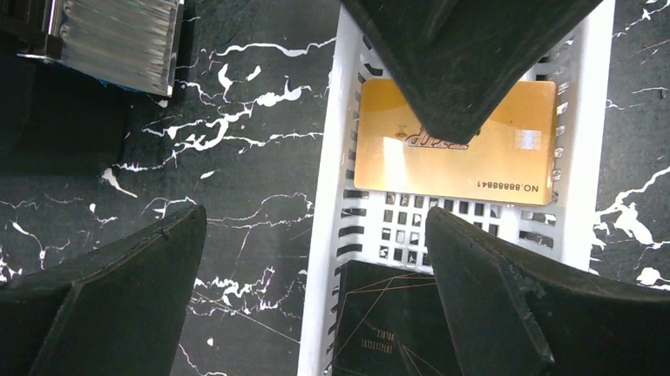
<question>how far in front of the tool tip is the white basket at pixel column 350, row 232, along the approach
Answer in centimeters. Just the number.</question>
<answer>2.1</answer>
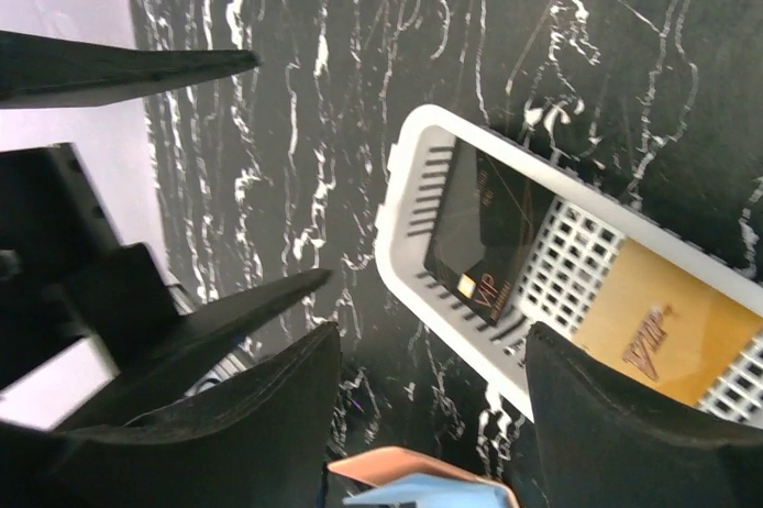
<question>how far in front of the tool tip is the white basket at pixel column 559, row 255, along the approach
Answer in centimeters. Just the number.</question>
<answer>7.2</answer>
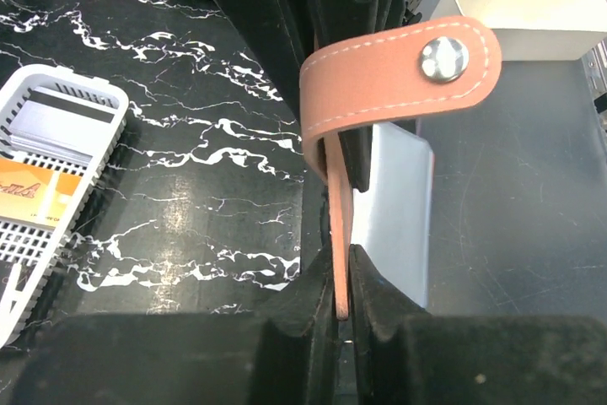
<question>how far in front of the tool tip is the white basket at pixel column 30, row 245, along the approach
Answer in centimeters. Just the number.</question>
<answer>10.8</answer>
